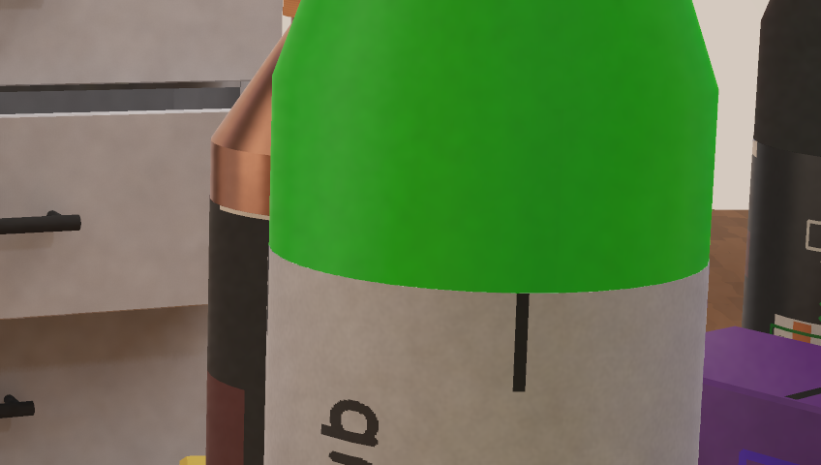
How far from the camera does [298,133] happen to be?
264 millimetres

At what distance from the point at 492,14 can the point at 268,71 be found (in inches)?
9.59

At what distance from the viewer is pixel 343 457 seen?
0.862 ft

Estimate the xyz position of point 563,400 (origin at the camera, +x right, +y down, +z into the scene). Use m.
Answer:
(0.019, 0.021, 0.256)

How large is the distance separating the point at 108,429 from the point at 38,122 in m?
0.296

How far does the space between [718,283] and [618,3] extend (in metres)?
3.981

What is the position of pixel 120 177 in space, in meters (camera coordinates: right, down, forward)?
(-0.206, -0.039, 1.459)

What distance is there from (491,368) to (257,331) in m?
0.235

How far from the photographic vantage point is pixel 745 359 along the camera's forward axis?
345 millimetres

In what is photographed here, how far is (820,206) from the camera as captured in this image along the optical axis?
385 millimetres

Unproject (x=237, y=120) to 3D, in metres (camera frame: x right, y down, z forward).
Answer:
(-0.041, -0.027, 0.488)

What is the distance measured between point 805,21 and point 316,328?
0.157 meters

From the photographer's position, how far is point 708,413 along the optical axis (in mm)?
331

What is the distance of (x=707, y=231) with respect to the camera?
0.272 metres

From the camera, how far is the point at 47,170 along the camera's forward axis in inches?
56.48

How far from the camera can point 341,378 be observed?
0.858ft

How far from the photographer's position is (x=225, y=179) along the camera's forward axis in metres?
0.487

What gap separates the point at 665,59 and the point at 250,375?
0.806 ft
